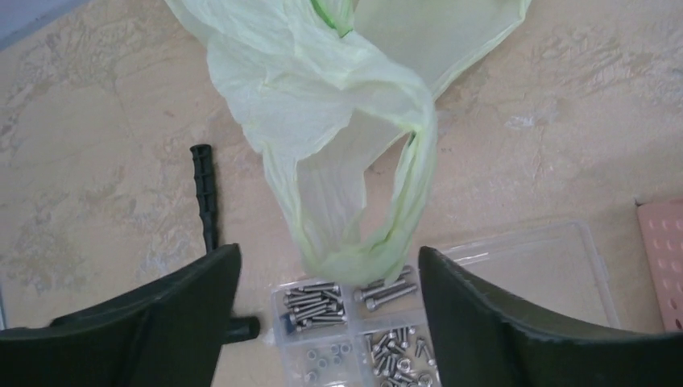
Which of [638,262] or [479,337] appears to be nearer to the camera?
[479,337]

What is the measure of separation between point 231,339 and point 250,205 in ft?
0.426

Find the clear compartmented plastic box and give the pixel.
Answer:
(523, 259)

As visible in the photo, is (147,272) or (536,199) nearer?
(536,199)

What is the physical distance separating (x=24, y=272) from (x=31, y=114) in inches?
7.72

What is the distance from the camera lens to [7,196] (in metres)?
0.429

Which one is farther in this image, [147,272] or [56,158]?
[56,158]

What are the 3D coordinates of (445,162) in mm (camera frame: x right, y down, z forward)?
(90, -31, 316)

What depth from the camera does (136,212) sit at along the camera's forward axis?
385 millimetres

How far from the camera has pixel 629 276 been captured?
0.907 ft

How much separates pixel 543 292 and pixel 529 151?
0.397 feet

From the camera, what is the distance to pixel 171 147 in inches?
15.02

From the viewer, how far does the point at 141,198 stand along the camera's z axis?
15.14 inches

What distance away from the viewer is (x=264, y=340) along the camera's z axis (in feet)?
1.112

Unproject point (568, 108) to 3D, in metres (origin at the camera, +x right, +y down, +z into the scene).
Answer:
(0.192, -0.076, 0.297)

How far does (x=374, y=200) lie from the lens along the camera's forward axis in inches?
12.88

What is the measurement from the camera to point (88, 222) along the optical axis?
398 millimetres

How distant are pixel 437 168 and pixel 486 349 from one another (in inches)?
9.82
